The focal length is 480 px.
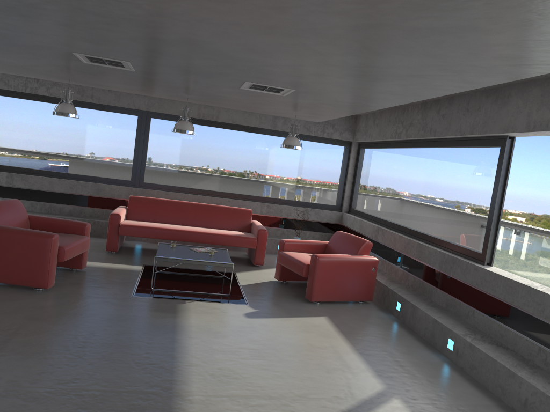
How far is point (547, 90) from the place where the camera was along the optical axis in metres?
4.65

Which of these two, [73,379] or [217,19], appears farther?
[73,379]

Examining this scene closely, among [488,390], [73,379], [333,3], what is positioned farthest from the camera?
[488,390]

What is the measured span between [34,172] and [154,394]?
6808 millimetres

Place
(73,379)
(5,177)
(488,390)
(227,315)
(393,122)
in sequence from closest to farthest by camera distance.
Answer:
(73,379) < (488,390) < (227,315) < (393,122) < (5,177)

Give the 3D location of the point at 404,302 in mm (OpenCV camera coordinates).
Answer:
(1673, 1255, 6167)

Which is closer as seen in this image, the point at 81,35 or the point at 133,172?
the point at 81,35

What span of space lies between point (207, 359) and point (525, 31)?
3.44 metres

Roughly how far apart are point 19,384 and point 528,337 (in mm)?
4368

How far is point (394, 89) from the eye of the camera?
4.50 metres

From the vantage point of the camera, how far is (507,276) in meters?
4.95

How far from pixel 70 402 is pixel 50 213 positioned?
21.2ft

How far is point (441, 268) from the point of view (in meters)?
6.10

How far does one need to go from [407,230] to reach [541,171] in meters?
14.5

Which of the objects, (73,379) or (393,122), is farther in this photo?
(393,122)

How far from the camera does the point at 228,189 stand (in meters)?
9.68

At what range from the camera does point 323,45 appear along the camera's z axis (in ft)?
10.6

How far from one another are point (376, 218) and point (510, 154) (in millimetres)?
3456

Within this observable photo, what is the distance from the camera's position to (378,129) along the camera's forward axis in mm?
8665

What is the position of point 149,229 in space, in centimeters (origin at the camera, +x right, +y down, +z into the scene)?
(-202, 38, 766)

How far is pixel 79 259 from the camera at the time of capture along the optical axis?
637 cm

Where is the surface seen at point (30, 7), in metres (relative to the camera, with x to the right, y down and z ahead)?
(-1.69, -1.37, 3.29)

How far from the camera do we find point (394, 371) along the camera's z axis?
4531mm
